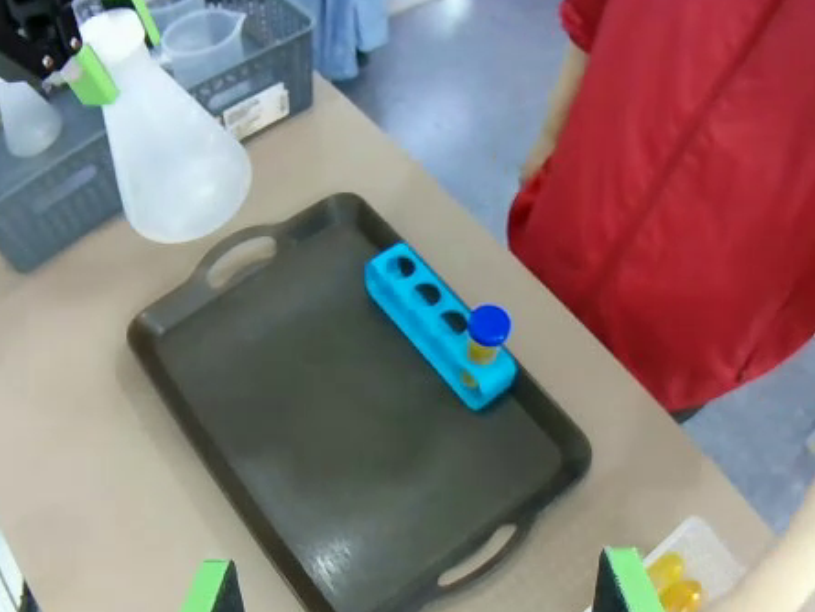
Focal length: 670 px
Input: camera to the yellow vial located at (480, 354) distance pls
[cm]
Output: 56.4
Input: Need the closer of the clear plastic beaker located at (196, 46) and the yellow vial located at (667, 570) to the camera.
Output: yellow vial
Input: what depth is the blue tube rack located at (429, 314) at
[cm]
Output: 59.4
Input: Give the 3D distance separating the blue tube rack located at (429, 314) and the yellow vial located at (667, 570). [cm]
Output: 30.9
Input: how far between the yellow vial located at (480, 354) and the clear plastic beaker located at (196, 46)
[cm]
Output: 54.3
